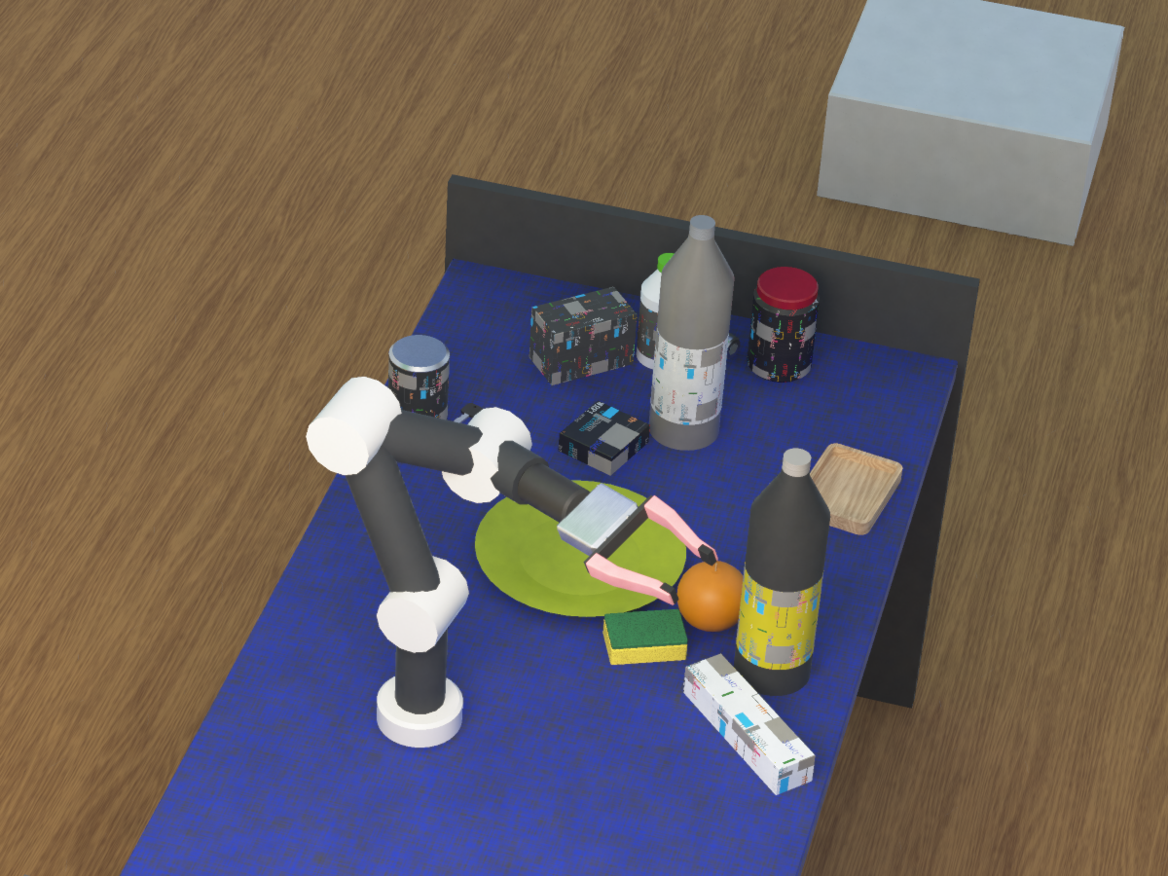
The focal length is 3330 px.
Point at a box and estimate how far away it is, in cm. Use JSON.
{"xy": [603, 438], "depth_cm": 407.9}
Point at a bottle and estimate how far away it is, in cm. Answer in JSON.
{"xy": [783, 580], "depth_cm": 366.6}
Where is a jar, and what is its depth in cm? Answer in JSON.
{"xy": [783, 324], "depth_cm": 417.3}
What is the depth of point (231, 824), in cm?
356.5
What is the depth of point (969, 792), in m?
4.538
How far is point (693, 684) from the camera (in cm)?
374.0
